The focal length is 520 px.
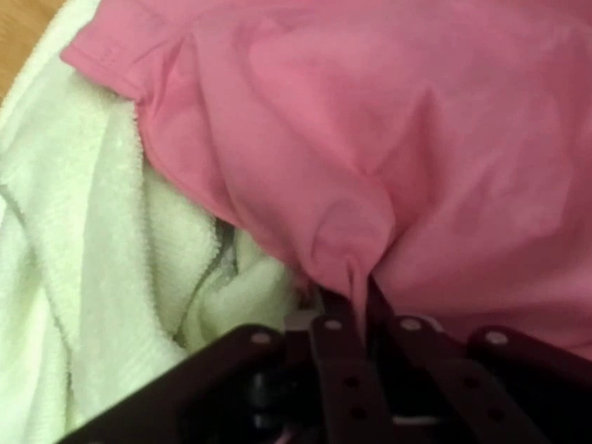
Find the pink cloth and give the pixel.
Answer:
(500,151)

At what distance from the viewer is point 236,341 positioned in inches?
4.46

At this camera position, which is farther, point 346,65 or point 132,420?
point 346,65

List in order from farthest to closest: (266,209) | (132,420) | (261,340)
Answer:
(266,209)
(261,340)
(132,420)

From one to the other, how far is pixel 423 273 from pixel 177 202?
8.0 centimetres

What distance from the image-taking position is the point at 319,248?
14.8cm

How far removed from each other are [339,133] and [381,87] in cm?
2.0

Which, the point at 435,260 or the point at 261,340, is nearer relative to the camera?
the point at 261,340

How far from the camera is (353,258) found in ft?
0.482

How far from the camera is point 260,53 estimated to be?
16.1cm

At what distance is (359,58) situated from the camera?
0.535 ft

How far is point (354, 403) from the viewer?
0.087 m

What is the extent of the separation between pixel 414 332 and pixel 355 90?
7.9 cm

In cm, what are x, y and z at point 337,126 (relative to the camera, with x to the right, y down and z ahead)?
(1.2, -2.9, 16.2)

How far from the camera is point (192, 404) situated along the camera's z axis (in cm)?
9.2

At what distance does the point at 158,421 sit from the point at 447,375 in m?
0.053

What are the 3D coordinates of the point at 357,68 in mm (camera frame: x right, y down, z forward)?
(19, -47, 163)

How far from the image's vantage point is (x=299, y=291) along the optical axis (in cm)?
15.8
